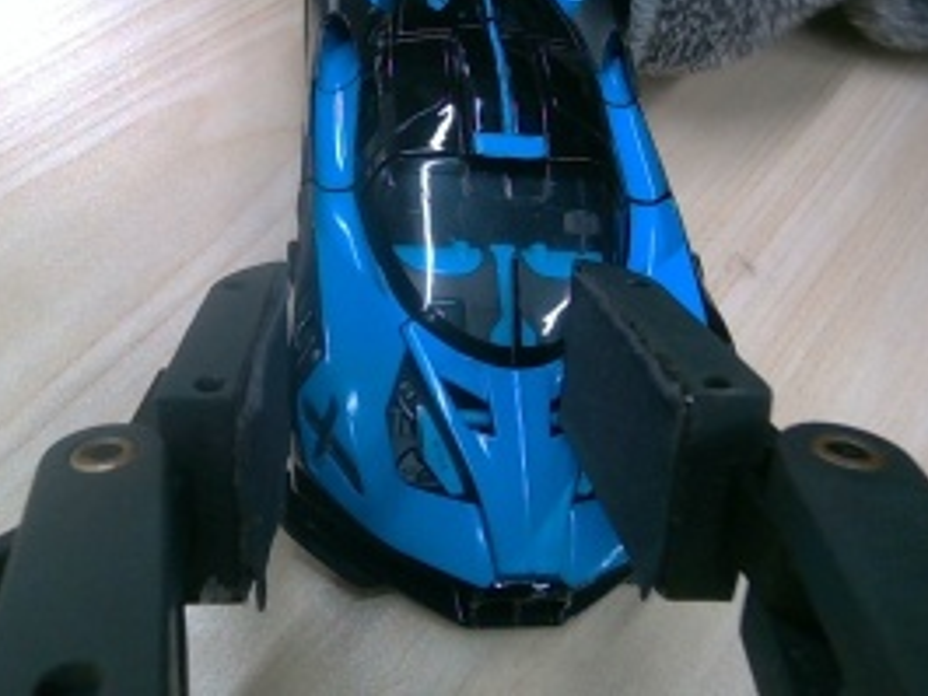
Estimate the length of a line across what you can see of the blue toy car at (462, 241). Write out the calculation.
Physical size ~ 5.6 cm
Edge pixels: (299, 239), (684, 244)
Size in the image = sqrt((684 - 299)**2 + (244 - 239)**2) = 385 px
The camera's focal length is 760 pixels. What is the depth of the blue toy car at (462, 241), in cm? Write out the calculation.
Depth = focal length * physical size / size in the image = 760 * 5.6 / 385 = 11.1 cm
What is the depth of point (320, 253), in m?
0.11
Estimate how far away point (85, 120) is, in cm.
16.1
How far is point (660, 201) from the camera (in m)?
0.13
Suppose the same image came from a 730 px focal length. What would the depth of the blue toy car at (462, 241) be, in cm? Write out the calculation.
Depth = focal length * physical size / size in the image = 730 * 5.6 / 385 = 10.6 cm
